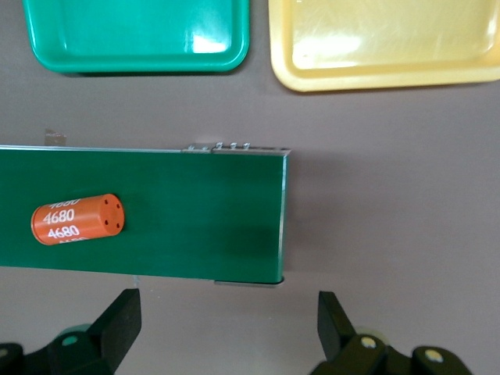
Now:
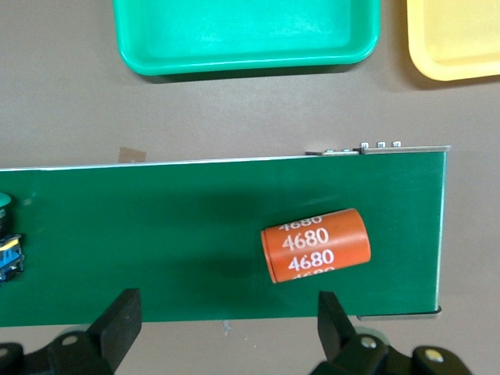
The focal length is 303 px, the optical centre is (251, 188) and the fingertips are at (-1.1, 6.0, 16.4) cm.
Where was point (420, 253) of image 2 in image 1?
[266, 235]
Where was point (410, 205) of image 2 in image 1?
[256, 197]
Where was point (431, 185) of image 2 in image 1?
[273, 181]
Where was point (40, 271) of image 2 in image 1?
out of view
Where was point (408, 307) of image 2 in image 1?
[254, 277]
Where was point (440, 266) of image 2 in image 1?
[281, 246]
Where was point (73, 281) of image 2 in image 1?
out of view
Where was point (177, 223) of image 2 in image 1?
[73, 197]
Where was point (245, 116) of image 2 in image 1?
[146, 109]
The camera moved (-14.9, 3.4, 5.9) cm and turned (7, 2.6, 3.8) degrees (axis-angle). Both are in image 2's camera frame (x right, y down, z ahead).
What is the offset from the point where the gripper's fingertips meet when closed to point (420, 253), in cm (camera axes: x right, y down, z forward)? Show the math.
Match in image 1: (266, 235)
Lens distortion: small
With the camera's turn undone = (266, 235) rotated by (-7, -2.6, -3.8) degrees = (257, 273)
Disparity in x = 257 - 420 = -163 px
Pixels from centre = 257 - 251 = 6 px
Depth = (focal length · move right - pixels from centre · move ahead) / disparity = (303 · (-14.9) - 6 · 5.9) / (-163) = (-4514.7 - 35.4) / (-163) = -4550.1 / (-163) = 27.9 cm
Right of the camera = (x - centre x) · depth / focal length = (420 - 251) · 27.9 / 303 = 15.6 cm
Down from the camera = (y - centre y) · depth / focal length = (253 - 188) · 27.9 / 303 = 6.0 cm
From the fingertips = (right, down, depth) - fingertips = (15.6, 6.0, 27.9) - (-1.1, 6.0, 16.4) = (16.7, 0.0, 11.5) cm
Is that point where the fingertips would close? no
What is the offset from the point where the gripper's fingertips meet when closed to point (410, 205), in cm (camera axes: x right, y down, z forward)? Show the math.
Match in image 1: (256, 197)
Lens distortion: small
With the camera's turn undone = (256, 197) rotated by (-7, -2.6, -3.8) degrees = (244, 234)
Disparity in x = 244 - 410 = -166 px
Pixels from centre = 244 - 251 = -7 px
Depth = (focal length · move right - pixels from centre · move ahead) / disparity = (303 · (-14.9) - (-7) · 5.9) / (-166) = (-4514.7 - (-41.3)) / (-166) = -4473.4 / (-166) = 26.9 cm
Right of the camera = (x - centre x) · depth / focal length = (410 - 251) · 26.9 / 303 = 14.1 cm
Down from the camera = (y - centre y) · depth / focal length = (205 - 188) · 26.9 / 303 = 1.5 cm
From the fingertips = (right, down, depth) - fingertips = (14.1, 1.5, 26.9) - (-1.1, 6.0, 16.4) = (15.2, -4.5, 10.5) cm
Is that point where the fingertips would close? no
